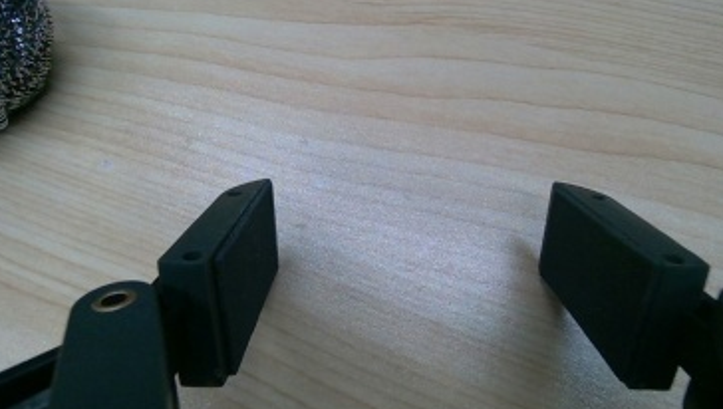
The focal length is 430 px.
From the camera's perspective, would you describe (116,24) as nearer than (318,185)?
No

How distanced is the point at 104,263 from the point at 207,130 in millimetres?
45

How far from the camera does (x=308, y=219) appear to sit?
0.11 m

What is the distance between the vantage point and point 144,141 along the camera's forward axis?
126 mm

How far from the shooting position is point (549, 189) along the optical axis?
118 millimetres

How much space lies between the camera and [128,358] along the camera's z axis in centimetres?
5.2

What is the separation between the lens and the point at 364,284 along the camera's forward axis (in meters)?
0.11

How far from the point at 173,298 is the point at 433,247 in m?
0.07

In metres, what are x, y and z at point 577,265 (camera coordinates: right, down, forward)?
(0.040, 0.011, 0.079)

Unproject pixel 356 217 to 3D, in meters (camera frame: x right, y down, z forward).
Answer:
(-0.001, 0.003, 0.114)

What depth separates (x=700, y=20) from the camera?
149mm

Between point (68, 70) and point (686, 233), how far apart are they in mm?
189

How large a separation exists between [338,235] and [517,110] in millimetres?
68

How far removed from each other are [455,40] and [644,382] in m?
0.12

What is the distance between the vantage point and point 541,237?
111 millimetres

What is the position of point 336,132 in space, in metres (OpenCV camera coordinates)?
(-0.007, -0.021, 0.127)

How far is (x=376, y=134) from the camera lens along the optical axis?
0.415 ft

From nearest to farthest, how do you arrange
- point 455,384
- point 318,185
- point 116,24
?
point 455,384
point 318,185
point 116,24

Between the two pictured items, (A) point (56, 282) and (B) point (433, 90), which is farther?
(B) point (433, 90)

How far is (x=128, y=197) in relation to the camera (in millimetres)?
118

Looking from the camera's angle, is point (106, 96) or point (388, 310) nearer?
point (388, 310)

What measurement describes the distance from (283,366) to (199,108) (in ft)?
0.26

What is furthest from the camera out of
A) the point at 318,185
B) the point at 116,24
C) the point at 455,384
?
the point at 116,24
